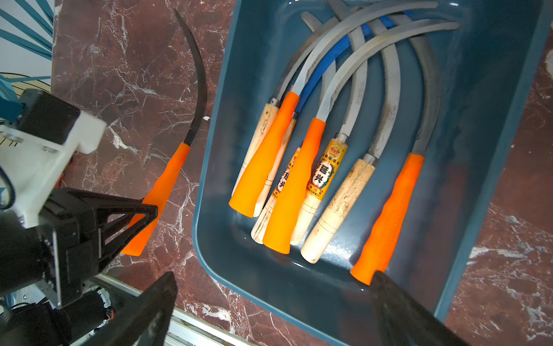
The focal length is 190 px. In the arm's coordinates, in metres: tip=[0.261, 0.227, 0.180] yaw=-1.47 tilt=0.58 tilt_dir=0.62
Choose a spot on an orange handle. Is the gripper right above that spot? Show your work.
Orange handle: at (379, 248)
Going straight down, the gripper lands at: (309, 220)
Gap right in the picture ≈ 0.076 m
Gap up in the picture ≈ -0.025 m
Picture right, in the arm's axes = (cos(yaw), sin(yaw)) = (cos(-1.47), sin(-1.47)) = (0.101, -0.995)
Picture up, in the arm's axes = (-sin(yaw), cos(yaw)) = (0.995, 0.101)
Move = gap right × picture right + gap up × picture up = 0.076 × (0.101, -0.995) + (-0.025) × (0.995, 0.101) = (-0.017, -0.078) m
Goal = tip + move = (0.261, 0.227) + (-0.017, -0.078) = (0.244, 0.149) m
Distance to move = √((-0.017)² + (-0.078)²) = 0.080 m
Lined up (within 0.02 m)? 0.080 ≥ 0.02, so no
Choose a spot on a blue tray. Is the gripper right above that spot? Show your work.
Blue tray: at (488, 54)
Going straight down, the gripper lands at: (309, 220)
Gap right in the picture ≈ 0.159 m
Gap up in the picture ≈ 0.150 m
Picture right, in the arm's axes = (cos(yaw), sin(yaw)) = (cos(-1.47), sin(-1.47)) = (0.101, -0.995)
Picture up, in the arm's axes = (-sin(yaw), cos(yaw)) = (0.995, 0.101)
Move = gap right × picture right + gap up × picture up = 0.159 × (0.101, -0.995) + 0.150 × (0.995, 0.101) = (0.165, -0.143) m
Goal = tip + move = (0.261, 0.227) + (0.165, -0.143) = (0.426, 0.084) m
Distance to move = √(0.165² + (-0.143)²) = 0.218 m
Lined up (within 0.02 m)? 0.218 ≥ 0.02, so no
